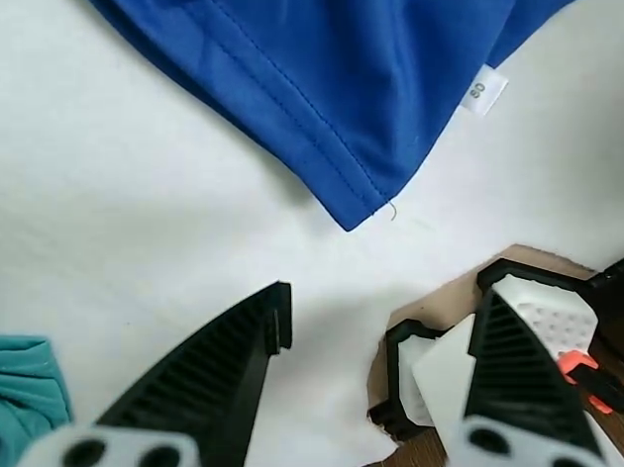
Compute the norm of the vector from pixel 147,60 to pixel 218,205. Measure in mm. 55 mm
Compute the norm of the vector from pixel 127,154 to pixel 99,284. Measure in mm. 58 mm
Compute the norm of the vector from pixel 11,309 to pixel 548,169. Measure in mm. 226 mm
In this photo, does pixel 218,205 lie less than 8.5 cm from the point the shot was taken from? No
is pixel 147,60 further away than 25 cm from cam No
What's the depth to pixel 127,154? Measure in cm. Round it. 15 cm
